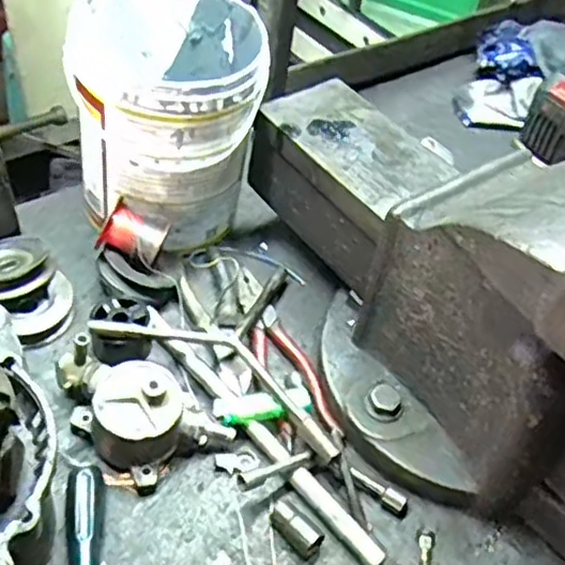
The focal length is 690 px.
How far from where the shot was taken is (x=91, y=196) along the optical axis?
67.5 centimetres

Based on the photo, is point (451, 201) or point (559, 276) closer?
point (559, 276)

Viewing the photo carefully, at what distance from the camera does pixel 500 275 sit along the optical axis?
1.335ft

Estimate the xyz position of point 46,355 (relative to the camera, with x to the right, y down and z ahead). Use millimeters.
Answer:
(-207, 64, 604)

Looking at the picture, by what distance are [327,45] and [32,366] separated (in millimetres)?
952

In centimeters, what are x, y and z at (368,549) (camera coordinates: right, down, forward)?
(6.2, 19.3, 50.6)

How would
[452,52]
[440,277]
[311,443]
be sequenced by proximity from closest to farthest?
[440,277] → [311,443] → [452,52]

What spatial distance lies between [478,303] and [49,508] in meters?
0.347

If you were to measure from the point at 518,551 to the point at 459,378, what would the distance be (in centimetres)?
14.0

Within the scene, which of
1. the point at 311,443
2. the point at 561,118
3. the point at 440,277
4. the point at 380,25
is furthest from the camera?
the point at 380,25

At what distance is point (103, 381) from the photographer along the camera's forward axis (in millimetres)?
535

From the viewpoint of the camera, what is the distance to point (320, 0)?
1.267 meters

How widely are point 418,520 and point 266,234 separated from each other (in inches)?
12.73

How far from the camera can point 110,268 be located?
0.622 meters

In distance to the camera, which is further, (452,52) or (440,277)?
(452,52)

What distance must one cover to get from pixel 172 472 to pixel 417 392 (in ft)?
0.679

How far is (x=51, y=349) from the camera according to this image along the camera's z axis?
2.002 feet

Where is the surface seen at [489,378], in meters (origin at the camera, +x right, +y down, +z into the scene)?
(0.143, 0.066, 0.481)

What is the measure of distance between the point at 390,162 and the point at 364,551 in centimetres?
31.3

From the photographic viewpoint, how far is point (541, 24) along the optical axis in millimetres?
950

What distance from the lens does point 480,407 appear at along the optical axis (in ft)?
1.644

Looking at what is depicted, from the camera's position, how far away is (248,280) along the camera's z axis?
2.216ft

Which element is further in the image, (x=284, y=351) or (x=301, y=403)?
(x=284, y=351)
